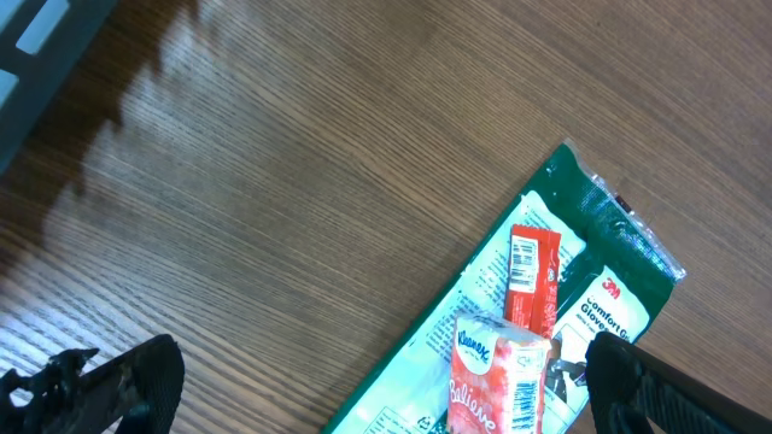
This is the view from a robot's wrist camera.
Q: Express the location of the red packet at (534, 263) relative to the camera as a 3D vector in mm, with the axes being x right, y down, z forward.
A: (87, 27, 230)
Q: Using the camera axes x right, y down, z forward, what are the x, y, z coordinates of the package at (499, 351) in mm?
A: (54, 65, 189)
